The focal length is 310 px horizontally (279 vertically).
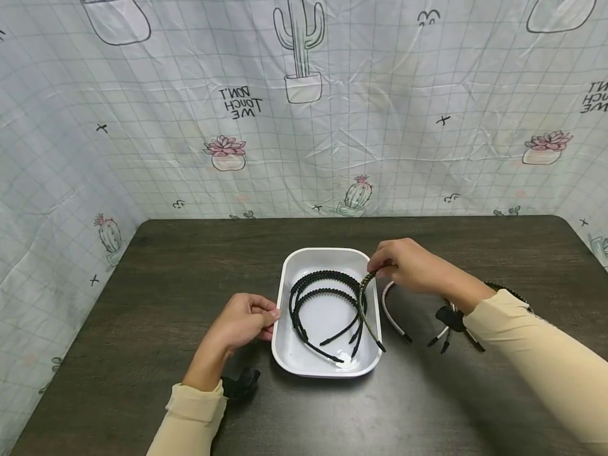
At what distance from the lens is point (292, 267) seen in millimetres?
573

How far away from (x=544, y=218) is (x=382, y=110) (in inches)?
19.80

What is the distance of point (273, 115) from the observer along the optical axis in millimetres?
537

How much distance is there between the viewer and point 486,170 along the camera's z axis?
0.611 meters

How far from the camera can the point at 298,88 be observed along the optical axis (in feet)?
1.629

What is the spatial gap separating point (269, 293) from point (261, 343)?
98 millimetres

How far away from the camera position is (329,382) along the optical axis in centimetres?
47.7

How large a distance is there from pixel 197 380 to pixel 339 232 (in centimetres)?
41.0

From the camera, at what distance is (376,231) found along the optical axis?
0.675 metres

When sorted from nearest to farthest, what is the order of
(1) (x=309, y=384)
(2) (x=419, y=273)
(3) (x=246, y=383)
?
(2) (x=419, y=273) < (3) (x=246, y=383) < (1) (x=309, y=384)

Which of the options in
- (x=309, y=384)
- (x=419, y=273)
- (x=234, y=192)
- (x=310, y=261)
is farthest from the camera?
(x=234, y=192)

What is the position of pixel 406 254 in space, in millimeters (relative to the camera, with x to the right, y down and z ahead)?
(140, 40, 409)

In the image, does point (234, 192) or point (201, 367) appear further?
point (234, 192)

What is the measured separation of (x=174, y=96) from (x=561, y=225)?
2.807ft

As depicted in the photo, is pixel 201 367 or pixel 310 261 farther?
pixel 310 261

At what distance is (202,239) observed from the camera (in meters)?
0.705

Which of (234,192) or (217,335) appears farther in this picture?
(234,192)

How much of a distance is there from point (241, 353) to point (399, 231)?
16.50 inches

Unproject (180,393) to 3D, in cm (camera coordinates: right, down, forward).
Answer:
(-14.6, 21.7, 36.9)

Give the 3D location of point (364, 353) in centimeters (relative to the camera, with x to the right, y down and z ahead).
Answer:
(9.8, 22.7, 49.3)

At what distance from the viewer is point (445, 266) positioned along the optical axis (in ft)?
1.252

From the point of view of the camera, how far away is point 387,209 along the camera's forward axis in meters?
0.702

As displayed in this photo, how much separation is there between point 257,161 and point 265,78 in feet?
0.586
